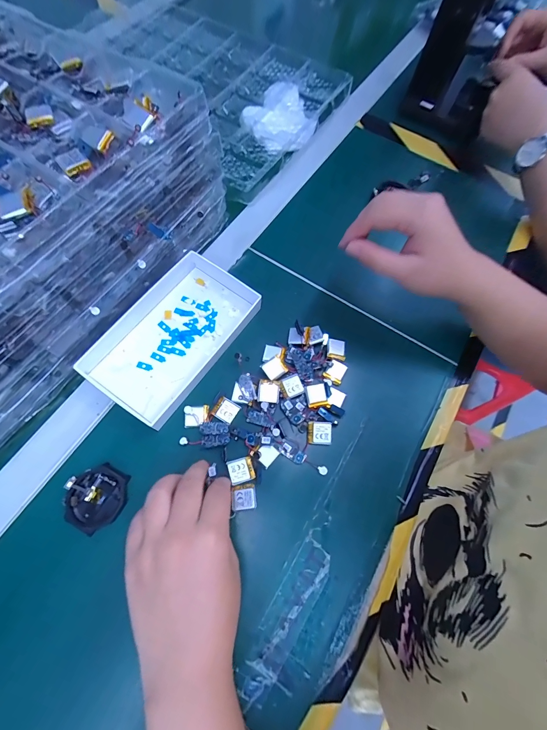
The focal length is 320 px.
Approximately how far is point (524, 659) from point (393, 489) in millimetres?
136

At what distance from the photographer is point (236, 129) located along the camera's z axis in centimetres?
47.7

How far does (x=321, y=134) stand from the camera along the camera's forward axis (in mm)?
476

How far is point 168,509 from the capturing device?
8.99 inches

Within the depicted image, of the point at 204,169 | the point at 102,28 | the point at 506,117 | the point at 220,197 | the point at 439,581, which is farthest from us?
the point at 102,28

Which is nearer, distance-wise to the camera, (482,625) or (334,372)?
(482,625)

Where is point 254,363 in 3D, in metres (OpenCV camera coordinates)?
(-0.020, -0.001, 0.341)

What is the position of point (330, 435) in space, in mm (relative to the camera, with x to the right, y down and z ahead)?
(57, 70, 316)

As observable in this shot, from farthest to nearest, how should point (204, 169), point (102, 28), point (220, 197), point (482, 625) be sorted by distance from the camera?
1. point (102, 28)
2. point (220, 197)
3. point (204, 169)
4. point (482, 625)

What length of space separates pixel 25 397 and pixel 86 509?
11.8 centimetres

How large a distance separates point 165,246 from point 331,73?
0.44 metres

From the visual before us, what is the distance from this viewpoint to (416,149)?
49.4 centimetres

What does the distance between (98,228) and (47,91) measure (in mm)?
138

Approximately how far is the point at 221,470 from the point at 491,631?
0.22 m

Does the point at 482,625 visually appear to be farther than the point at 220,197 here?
No

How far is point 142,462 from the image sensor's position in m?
0.30

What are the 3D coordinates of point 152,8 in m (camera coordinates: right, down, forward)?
(-0.222, -0.655, 0.587)

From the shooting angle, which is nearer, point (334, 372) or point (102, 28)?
point (334, 372)

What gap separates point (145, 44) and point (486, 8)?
0.54m

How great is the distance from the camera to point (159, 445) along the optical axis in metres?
0.30

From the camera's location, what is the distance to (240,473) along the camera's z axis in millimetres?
299

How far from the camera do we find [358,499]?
30.1cm

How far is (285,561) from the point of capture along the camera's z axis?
28.0 centimetres
